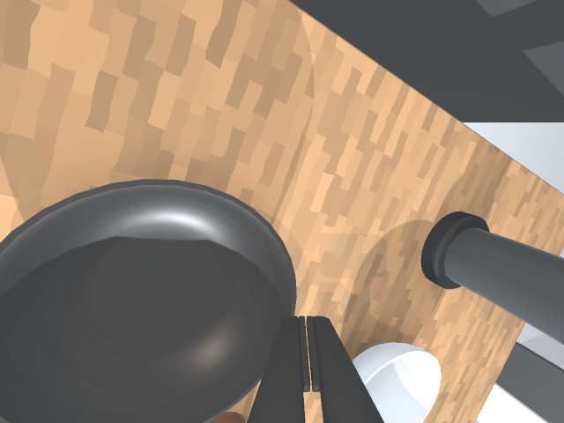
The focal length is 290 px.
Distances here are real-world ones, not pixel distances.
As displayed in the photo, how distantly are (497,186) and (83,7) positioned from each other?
0.424 m

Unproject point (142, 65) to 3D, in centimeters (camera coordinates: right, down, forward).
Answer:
(-8.5, -8.9, 17.9)

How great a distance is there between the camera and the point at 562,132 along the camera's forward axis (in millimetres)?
1718

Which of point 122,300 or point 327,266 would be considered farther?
point 327,266

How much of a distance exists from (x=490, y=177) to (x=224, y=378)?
35.4 centimetres

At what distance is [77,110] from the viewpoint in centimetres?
17.2

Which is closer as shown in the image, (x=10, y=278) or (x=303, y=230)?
(x=10, y=278)

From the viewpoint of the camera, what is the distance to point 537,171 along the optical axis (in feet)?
5.640

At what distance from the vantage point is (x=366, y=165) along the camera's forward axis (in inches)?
10.48

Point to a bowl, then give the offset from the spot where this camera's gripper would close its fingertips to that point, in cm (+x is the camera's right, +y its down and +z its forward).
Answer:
(139,306), offset (-11.3, 2.5, 9.4)

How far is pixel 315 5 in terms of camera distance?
1.478 feet

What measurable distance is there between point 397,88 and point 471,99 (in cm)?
41.2

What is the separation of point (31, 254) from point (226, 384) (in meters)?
0.156

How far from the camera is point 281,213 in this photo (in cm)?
24.4

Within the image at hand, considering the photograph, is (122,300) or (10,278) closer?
(10,278)

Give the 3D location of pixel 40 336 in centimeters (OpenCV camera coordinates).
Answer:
(-14.7, 7.6, 17.9)

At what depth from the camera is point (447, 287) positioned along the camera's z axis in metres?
0.334

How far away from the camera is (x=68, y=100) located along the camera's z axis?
0.554 ft
